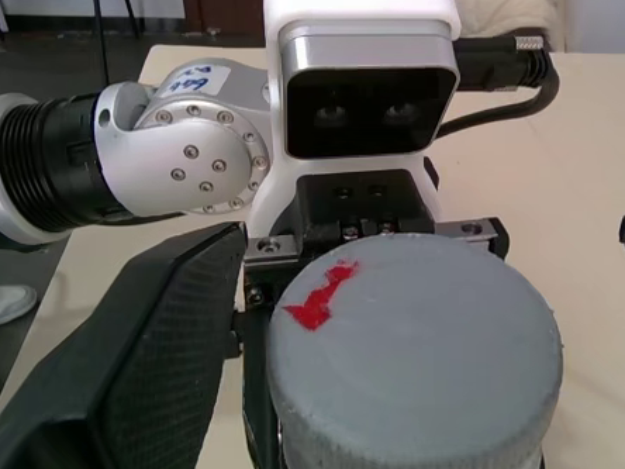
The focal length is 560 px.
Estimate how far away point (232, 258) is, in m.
0.092
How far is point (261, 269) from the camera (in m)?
0.149
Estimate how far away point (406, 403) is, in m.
0.071
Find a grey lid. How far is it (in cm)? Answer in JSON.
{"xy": [417, 382], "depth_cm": 7.3}
